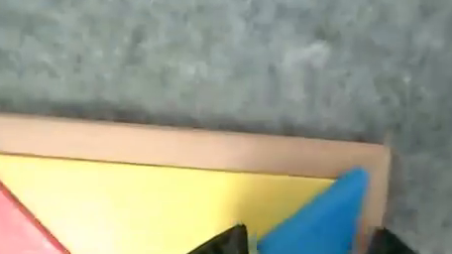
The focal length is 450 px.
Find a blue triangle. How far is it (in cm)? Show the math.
Location: (306, 250)
Opposite edges: (274, 228), (351, 249)
Span in the image = sqrt((351 - 274)^2 + (249 - 228)^2) = 80 px
Actual span: about 2.2 cm
Depth = focal length * actual span / span in the image = 450 * 2.2 / 80 = 12.4 cm
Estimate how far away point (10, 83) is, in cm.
13.0
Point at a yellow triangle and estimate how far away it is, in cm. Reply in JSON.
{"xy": [128, 219], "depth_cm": 12.6}
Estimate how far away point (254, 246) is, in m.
0.13
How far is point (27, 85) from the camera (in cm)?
13.0
